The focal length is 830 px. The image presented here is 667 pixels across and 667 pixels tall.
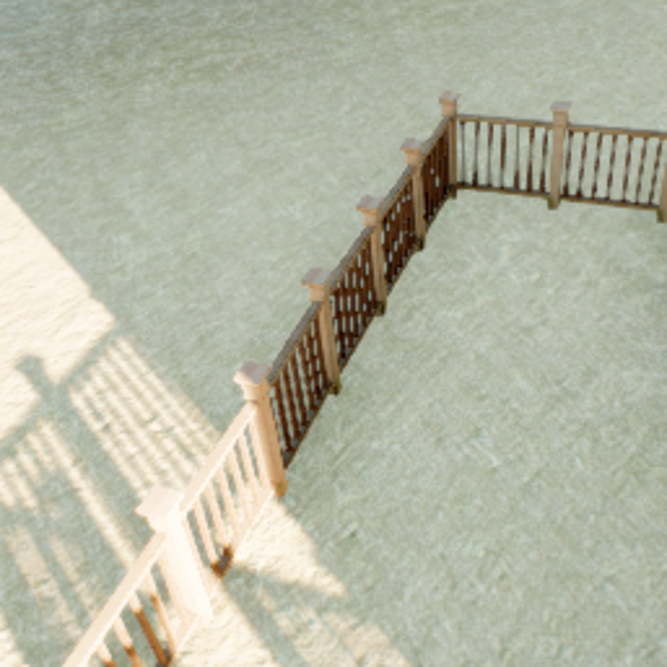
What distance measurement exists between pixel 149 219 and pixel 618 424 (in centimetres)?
508

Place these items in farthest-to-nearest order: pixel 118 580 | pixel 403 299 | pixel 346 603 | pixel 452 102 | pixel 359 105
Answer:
pixel 359 105
pixel 452 102
pixel 403 299
pixel 118 580
pixel 346 603

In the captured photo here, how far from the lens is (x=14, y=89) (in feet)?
38.2

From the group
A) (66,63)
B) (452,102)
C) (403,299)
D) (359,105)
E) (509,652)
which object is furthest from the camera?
(66,63)

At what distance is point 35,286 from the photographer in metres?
7.70

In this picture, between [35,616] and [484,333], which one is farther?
[484,333]

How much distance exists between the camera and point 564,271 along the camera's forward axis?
23.1ft

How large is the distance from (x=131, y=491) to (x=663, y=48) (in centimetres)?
908

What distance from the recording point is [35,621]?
16.0ft

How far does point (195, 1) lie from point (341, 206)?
7.54 meters

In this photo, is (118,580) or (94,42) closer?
(118,580)

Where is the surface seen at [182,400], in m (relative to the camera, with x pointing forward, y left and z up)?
(6.25, 1.09, -0.51)

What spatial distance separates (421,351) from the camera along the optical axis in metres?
6.40

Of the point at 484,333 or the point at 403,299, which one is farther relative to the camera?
the point at 403,299

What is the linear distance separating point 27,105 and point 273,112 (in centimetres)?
335

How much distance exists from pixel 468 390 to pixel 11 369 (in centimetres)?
360

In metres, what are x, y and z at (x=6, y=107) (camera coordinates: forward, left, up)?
(11.15, 4.14, 2.87)

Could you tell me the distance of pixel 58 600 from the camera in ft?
16.3

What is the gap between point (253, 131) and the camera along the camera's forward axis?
32.5 feet

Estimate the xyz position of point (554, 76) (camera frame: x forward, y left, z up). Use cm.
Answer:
(1036, -281, 320)

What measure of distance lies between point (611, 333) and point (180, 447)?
11.0 feet

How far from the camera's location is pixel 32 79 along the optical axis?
1190 centimetres

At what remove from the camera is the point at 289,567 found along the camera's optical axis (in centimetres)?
495
